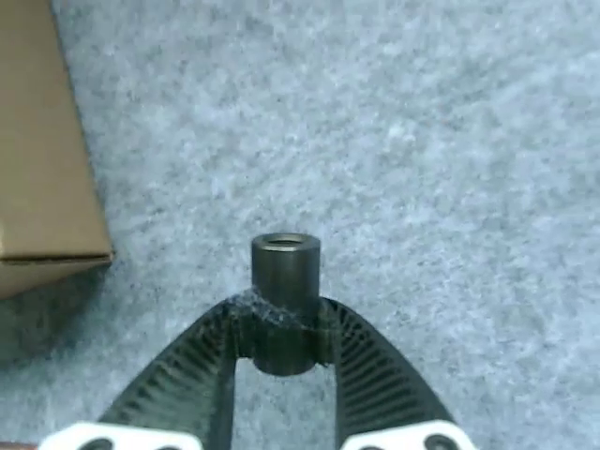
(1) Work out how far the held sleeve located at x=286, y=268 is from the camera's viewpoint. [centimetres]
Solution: Roughly 10.2 centimetres
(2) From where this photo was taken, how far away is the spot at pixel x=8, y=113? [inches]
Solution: Roughly 5.3 inches
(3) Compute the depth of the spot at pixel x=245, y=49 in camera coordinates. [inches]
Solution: Roughly 6.2 inches
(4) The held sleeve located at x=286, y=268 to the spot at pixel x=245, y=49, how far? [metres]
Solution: Roughly 0.095 metres
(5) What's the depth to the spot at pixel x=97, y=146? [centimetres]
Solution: Roughly 16.9 centimetres
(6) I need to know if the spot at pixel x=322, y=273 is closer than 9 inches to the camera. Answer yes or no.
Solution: Yes
